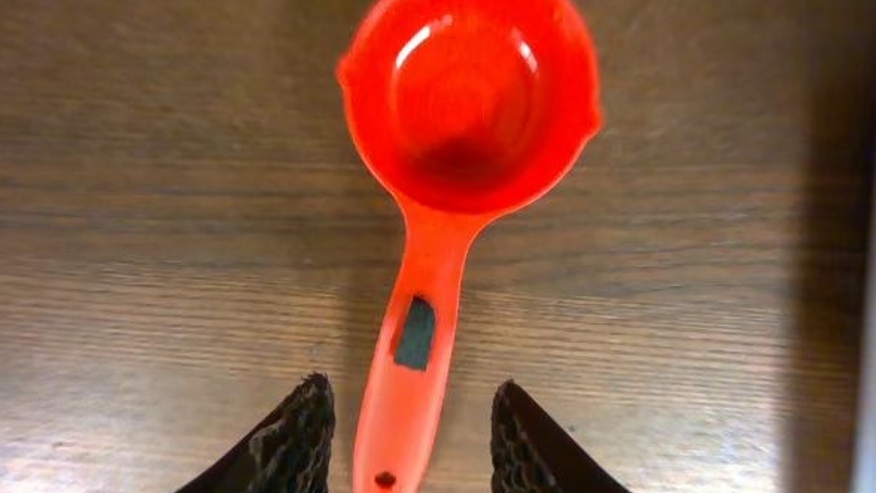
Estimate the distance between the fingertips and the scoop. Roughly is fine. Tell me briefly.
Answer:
9 centimetres, roughly.
